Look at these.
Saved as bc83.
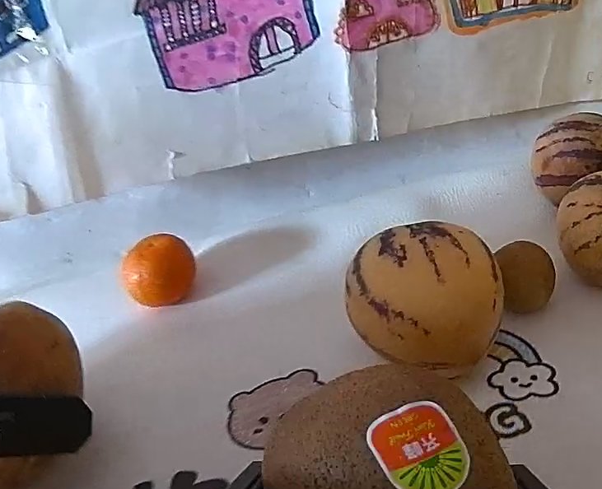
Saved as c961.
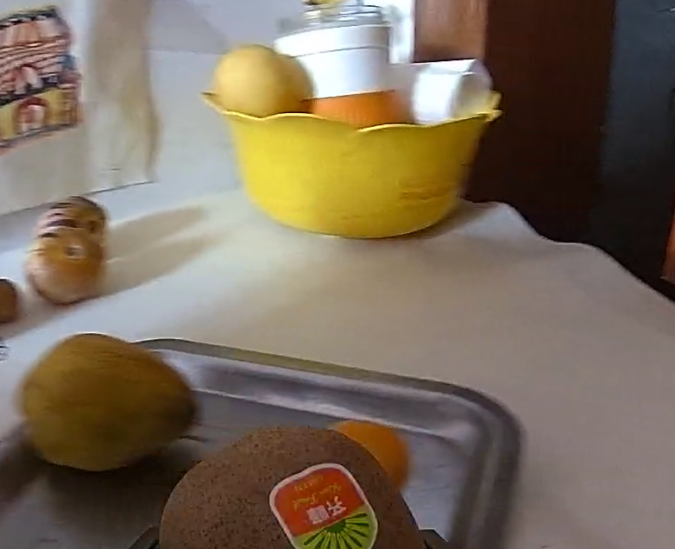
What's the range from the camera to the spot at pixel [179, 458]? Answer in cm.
25.1 centimeters
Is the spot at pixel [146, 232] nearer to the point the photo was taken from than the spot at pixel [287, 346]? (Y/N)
N
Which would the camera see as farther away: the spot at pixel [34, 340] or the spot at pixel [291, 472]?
The spot at pixel [34, 340]
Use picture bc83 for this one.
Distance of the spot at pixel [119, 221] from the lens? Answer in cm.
29.8 centimeters
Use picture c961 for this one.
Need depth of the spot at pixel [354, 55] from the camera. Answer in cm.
42.3 centimeters
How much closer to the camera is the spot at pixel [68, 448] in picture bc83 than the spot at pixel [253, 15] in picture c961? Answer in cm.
35.5 centimeters
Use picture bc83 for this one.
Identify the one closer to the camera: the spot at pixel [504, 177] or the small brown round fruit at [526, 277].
The small brown round fruit at [526, 277]
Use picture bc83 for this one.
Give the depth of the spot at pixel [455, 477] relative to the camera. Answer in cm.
9.9 centimeters
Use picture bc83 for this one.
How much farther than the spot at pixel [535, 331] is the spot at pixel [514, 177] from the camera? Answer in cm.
9.4 centimeters
